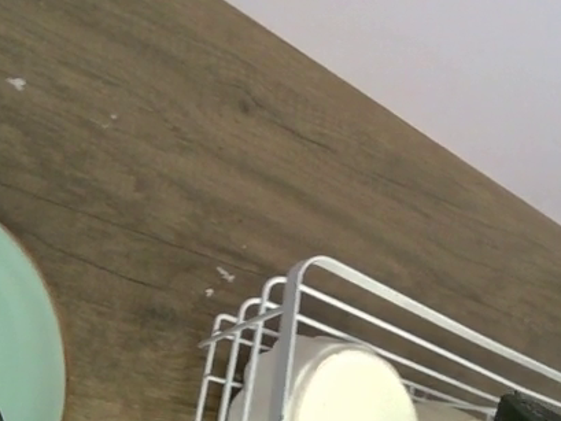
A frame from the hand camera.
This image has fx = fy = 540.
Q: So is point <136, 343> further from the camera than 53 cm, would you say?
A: no
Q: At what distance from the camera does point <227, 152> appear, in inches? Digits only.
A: 16.4
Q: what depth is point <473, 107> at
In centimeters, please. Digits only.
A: 57.1
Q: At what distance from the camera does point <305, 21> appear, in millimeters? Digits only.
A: 483
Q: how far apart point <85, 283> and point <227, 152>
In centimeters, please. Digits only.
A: 15.5
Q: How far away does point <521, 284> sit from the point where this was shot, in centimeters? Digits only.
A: 66.0
